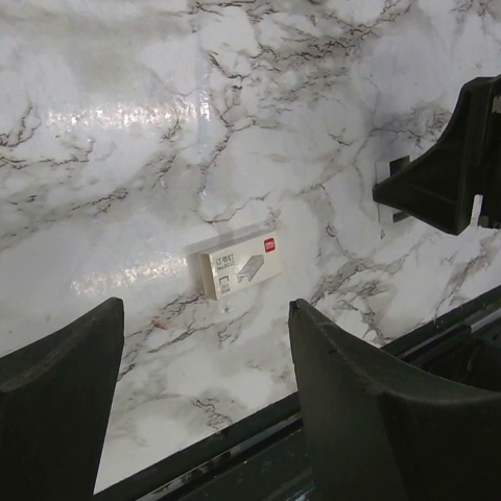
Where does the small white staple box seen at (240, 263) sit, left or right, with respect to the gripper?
right
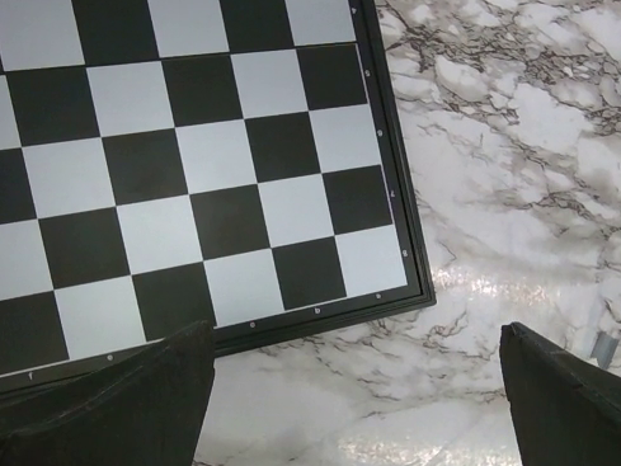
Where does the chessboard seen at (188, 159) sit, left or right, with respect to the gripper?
left
